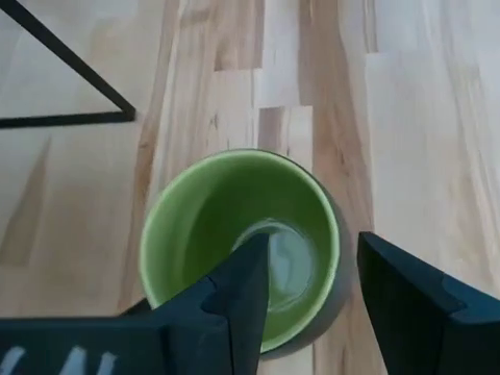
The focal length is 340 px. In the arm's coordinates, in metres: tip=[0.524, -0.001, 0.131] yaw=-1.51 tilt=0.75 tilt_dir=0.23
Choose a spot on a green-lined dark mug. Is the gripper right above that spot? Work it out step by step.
Green-lined dark mug: at (245, 193)
Going straight down, the gripper lands at: (331, 287)
Error right in the picture ≈ -0.039 m
Error up in the picture ≈ 0.037 m
Picture right, in the arm's axes = (cos(yaw), sin(yaw)) = (cos(-1.51), sin(-1.51)) = (0.061, -0.998)
Picture up, in the arm's axes = (-sin(yaw), cos(yaw)) = (0.998, 0.061)
Move = error right · picture right + error up · picture up = -0.039 · (0.061, -0.998) + 0.037 · (0.998, 0.061) = (0.035, 0.041) m
Goal = tip + move = (0.524, -0.001) + (0.035, 0.041) = (0.559, 0.040) m
Length of the move = √(0.035² + 0.041²) = 0.054 m
Lined up (within 0.02 m)? 0.054 ≥ 0.02, so no
